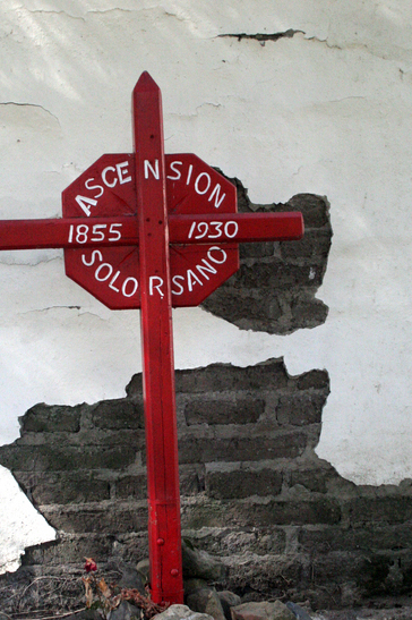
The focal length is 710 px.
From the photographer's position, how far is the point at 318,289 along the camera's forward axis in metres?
3.21

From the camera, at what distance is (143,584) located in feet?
8.67

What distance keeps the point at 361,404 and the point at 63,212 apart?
156 cm

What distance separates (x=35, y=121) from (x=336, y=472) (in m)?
2.03

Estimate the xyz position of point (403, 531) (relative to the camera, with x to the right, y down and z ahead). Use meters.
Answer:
(0.90, 1.00, 3.20)

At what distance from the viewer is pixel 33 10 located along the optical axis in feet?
10.2

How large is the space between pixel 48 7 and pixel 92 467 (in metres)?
1.99

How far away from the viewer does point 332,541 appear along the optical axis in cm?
316

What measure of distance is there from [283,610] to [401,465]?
941 mm

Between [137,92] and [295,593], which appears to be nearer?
[137,92]

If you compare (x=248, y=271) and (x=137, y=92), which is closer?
(x=137, y=92)

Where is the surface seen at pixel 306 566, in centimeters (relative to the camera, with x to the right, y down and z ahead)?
(45, 115, 314)

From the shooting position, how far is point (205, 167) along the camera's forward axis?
2.73 meters

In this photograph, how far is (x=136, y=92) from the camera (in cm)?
265

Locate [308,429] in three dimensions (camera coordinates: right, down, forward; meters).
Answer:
(0.46, 0.53, 3.17)

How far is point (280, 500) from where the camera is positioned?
3.14m

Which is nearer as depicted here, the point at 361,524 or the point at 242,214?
the point at 242,214

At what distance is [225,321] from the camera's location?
3.14 m

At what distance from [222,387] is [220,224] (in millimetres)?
811

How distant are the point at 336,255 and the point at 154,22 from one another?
1.28 m

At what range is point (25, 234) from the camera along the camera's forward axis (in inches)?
101
